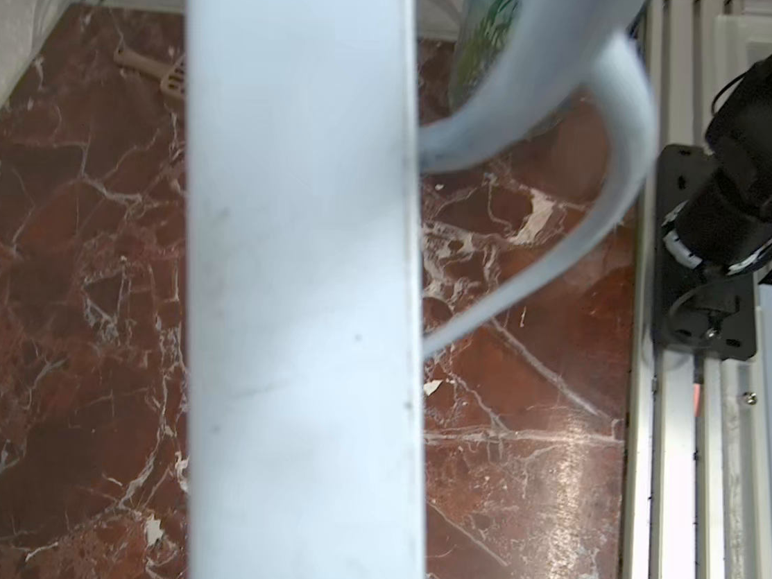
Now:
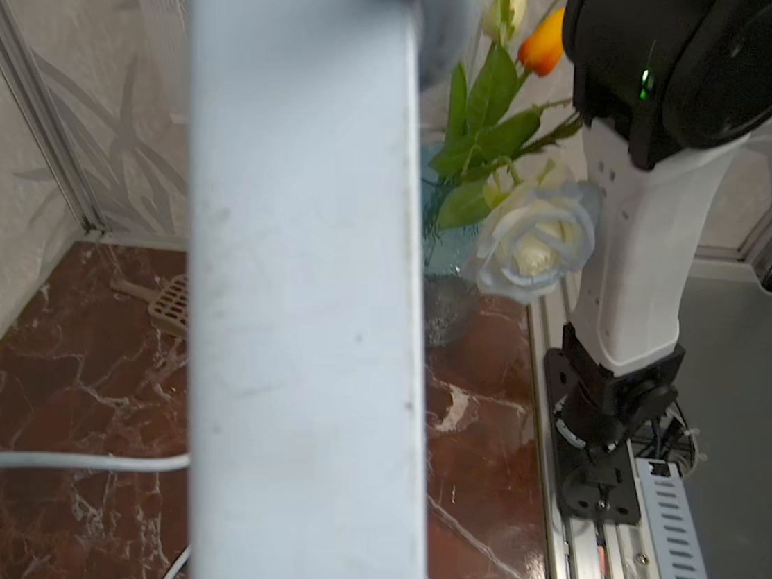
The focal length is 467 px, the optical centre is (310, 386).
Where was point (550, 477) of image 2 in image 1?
[646, 303]
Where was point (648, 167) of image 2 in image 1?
out of view
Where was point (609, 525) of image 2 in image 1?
[713, 359]
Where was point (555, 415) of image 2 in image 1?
[664, 227]
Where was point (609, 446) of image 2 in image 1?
[731, 266]
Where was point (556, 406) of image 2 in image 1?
[668, 217]
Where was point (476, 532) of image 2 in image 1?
[547, 359]
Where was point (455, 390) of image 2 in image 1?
[537, 195]
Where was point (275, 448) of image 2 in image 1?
moved
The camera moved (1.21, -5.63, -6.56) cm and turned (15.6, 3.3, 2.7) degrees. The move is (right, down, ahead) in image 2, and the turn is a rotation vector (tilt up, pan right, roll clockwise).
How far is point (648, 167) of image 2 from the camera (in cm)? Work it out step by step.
Match in image 1: out of view, so can't triangulate
Depth by eye ~ 23.6 cm
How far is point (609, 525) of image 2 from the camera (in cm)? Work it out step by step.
Match in image 1: (713, 359)
Lens distortion: small, but non-square pixels can throw off triangulation
Depth by eye ~ 44.8 cm
